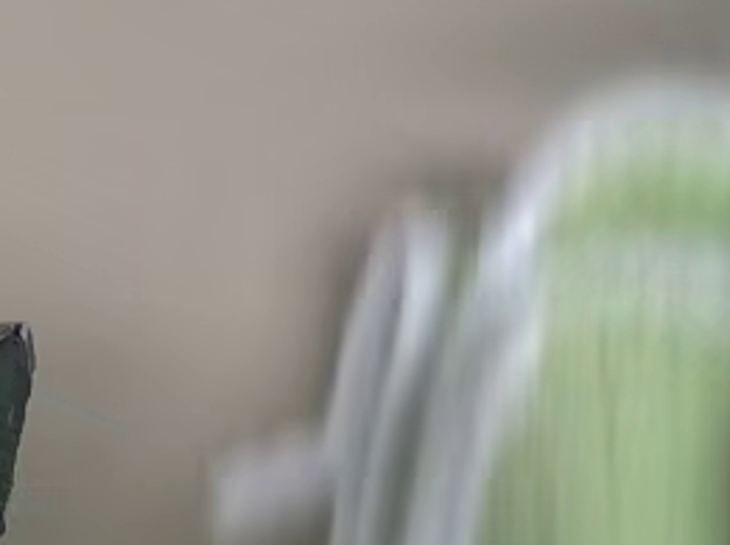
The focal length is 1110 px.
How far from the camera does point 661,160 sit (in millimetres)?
265

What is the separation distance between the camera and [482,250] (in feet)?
0.795

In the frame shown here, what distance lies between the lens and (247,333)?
0.222 meters

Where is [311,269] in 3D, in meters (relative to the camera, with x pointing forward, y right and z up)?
(0.234, -0.011, 0.001)

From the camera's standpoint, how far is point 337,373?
21.9 cm

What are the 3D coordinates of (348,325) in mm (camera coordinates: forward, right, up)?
(226, -4, -11)

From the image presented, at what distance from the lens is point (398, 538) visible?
0.650 feet

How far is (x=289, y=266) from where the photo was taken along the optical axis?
234 millimetres

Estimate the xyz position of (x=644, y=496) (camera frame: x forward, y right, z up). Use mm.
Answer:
(211, 52, -42)

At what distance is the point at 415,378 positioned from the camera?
22.0 centimetres

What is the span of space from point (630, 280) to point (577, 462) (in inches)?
1.92

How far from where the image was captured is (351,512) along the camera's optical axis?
0.200 metres

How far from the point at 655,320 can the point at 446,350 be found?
0.047 meters

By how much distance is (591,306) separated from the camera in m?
0.237
